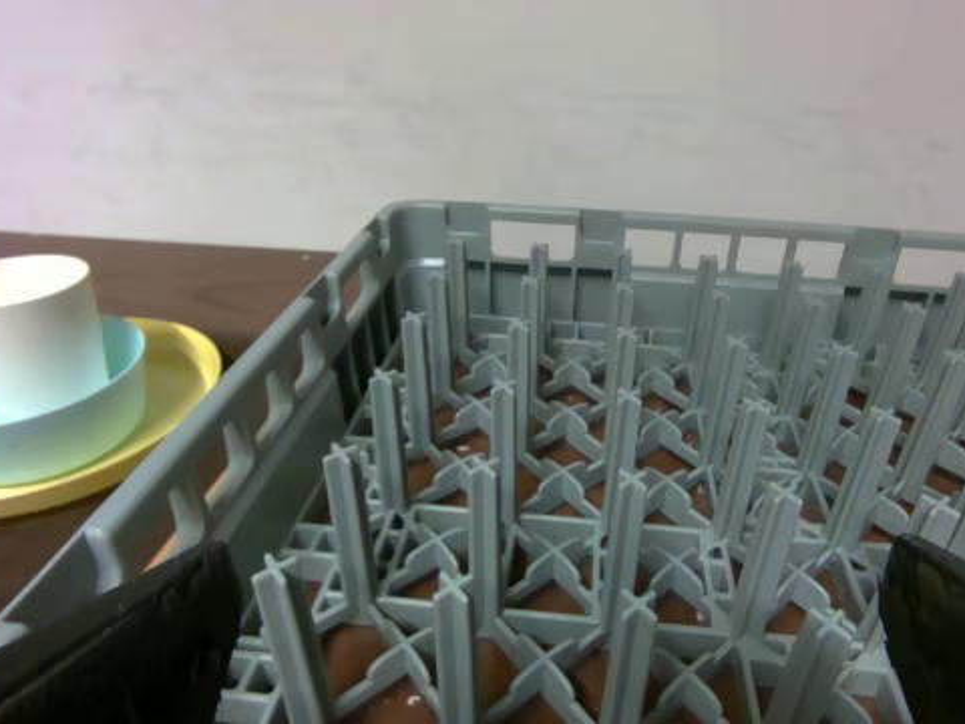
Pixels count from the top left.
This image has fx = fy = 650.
Compute the distance along the gripper's forward axis from the finger tips to the cup. Report lengths in mm. Roughly is fine.
Answer:
About 215 mm
How much lateral travel brings the tool tip in line with the cup (mm)? Roughly is fine.
Answer:
Left 258 mm
